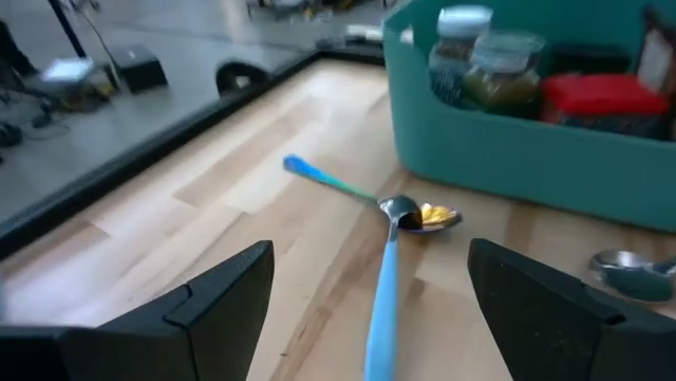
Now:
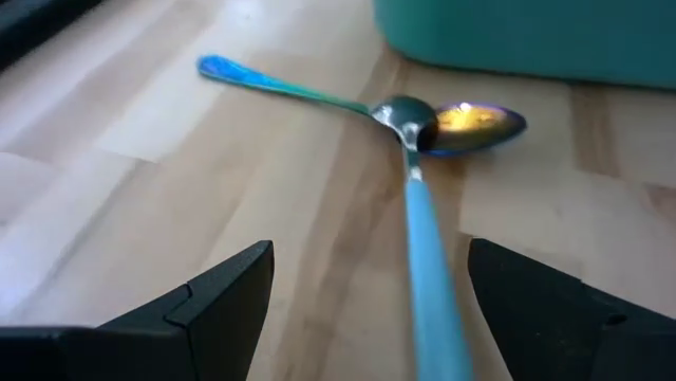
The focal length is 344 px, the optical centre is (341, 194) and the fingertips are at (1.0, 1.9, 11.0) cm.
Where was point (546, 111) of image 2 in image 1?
[492, 216]
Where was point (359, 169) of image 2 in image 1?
[365, 236]
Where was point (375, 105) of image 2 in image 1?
[383, 198]
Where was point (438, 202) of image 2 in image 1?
[403, 256]
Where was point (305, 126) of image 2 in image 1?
[339, 206]
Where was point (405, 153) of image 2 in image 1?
[390, 227]
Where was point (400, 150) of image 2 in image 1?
[389, 226]
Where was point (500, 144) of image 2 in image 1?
[447, 229]
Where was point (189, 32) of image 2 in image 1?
[283, 137]
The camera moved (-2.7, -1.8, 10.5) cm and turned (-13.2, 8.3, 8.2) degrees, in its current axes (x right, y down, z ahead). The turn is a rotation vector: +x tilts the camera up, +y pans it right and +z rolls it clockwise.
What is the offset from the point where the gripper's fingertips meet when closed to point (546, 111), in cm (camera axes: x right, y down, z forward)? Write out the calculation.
Same point in image 1: (492, 216)
Lens distortion: small
Without the rotation = (492, 216) rotated by (13.2, -8.3, -8.2) degrees = (434, 119)
Disparity in x = 434 - 546 = -112 px
Pixels from centre = 434 - 341 = 93 px
Depth = (focal length · move right - pixels from centre · move ahead) / disparity = (344 · (-2.7) - 93 · 10.5) / (-112) = (-928.8 - 976.5) / (-112) = -1905.3 / (-112) = 17.0 cm
Right of the camera ≈ 10.3 cm
Down from the camera ≈ -4.1 cm
Offset = (right, down, depth) - fingertips = (10.3, -4.1, 17.0) - (1.0, 1.9, 11.0) = (9.3, -6.0, 6.0) cm
Would closing now pinch that exact spot? no
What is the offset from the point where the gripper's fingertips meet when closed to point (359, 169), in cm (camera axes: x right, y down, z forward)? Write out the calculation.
Same point in image 1: (365, 236)
Lens distortion: small
Without the rotation = (365, 236) rotated by (13.2, -8.3, -8.2) degrees = (315, 156)
Disparity in x = 315 - 359 = -44 px
Pixels from centre = 315 - 341 = -26 px
Depth = (focal length · move right - pixels from centre · move ahead) / disparity = (344 · (-2.7) - (-26) · 10.5) / (-44) = (-928.8 - (-273)) / (-44) = -655.8 / (-44) = 14.9 cm
Right of the camera = (x - centre x) · depth / focal length = (359 - 341) · 14.9 / 344 = 0.8 cm
Down from the camera = (y - centre y) · depth / focal length = (169 - 194) · 14.9 / 344 = -1.1 cm
Offset = (right, down, depth) - fingertips = (0.8, -1.1, 14.9) - (1.0, 1.9, 11.0) = (-0.2, -3.0, 3.9) cm
Would closing now pinch that exact spot? no
